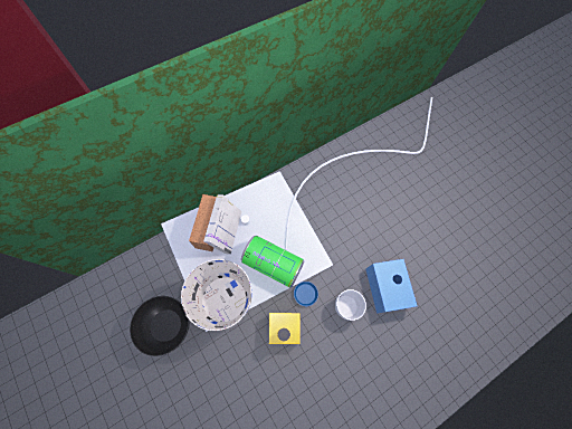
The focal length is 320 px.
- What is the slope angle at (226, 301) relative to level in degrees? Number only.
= 0
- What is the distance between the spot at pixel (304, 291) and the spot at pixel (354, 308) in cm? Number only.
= 11.2
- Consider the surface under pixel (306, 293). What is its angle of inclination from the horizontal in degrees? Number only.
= 0
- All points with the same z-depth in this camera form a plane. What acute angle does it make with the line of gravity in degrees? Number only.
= 70
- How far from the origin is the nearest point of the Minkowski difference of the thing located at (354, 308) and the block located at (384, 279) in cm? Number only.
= 3.4
